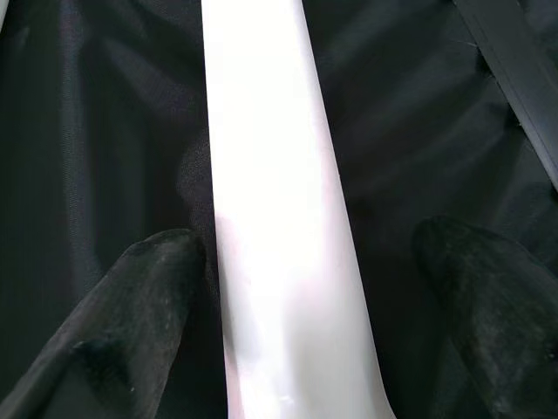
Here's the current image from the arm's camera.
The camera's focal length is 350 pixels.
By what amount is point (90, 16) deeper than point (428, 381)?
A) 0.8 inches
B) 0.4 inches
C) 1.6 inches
C)
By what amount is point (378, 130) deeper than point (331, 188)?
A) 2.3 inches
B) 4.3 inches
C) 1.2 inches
C)
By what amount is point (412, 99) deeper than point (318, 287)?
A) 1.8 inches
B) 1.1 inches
A)
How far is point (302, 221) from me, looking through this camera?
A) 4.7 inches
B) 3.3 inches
B)
